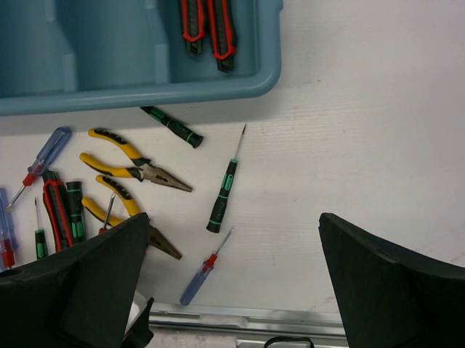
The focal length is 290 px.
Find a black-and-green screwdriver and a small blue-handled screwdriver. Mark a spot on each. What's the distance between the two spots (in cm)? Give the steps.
Black-and-green screwdriver: pixel (213, 226), depth ≈ 36.7 cm
Small blue-handled screwdriver: pixel (200, 275), depth ≈ 38.0 cm
Offset across the image ≈ 7.1 cm
Depth offset = 38.0 - 36.7 = 1.3 cm
Total distance = √(offset across the image² + depth offset²) = √(7.1² + 1.3²) = 7.2 cm
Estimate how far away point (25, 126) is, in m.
0.419
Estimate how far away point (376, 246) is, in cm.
9.5
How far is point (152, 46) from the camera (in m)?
0.371
